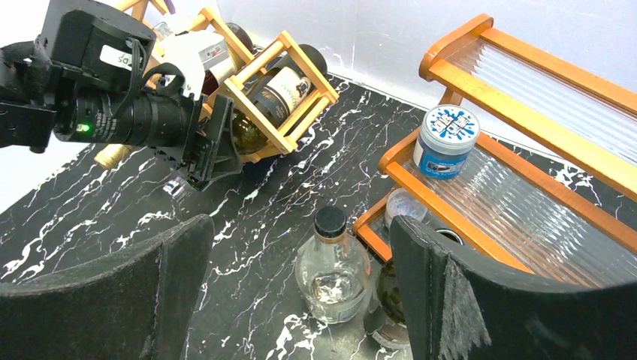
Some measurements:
A scanner reads this picture one horizontal line at a time, beginning with the bottom line. Which of the dark bottle at pixel 279,90 or the labelled bottle at pixel 333,265 does it reach first? the labelled bottle
If I nudge the dark bottle at pixel 279,90 horizontally to decrease its separation from the gripper, does it move right or left? right
Suppose you skip the dark bottle at pixel 279,90 except when it is nearer the camera than the black cap at pixel 330,219. Do you skip the dark bottle at pixel 279,90? yes
